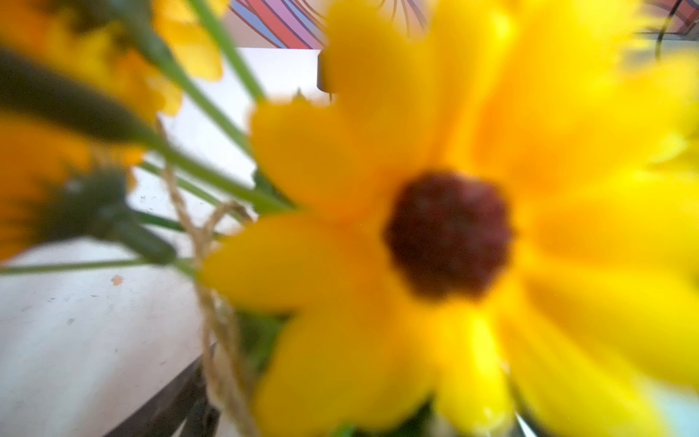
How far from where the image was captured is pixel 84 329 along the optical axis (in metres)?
0.14

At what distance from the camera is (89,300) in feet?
0.47

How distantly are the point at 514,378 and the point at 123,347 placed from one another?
18.2 cm

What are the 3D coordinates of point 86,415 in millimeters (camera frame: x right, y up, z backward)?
(-127, -90, -117)

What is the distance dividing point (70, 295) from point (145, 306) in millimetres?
46

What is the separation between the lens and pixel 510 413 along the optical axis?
51 mm

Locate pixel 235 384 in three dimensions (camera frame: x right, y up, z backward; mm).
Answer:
(-30, -41, -62)

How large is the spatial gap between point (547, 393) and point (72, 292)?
0.755ft

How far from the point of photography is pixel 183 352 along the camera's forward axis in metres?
0.13

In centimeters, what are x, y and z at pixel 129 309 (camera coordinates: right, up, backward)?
(-13.1, -5.2, -14.4)

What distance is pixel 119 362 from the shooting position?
0.425 ft

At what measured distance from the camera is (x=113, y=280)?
152 mm

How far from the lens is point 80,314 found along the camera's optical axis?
0.14 meters

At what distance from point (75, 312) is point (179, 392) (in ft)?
0.43

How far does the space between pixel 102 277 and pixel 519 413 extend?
21.8 cm

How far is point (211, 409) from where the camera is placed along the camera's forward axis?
80mm

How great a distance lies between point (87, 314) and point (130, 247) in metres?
0.12

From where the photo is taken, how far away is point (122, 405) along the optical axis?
120mm
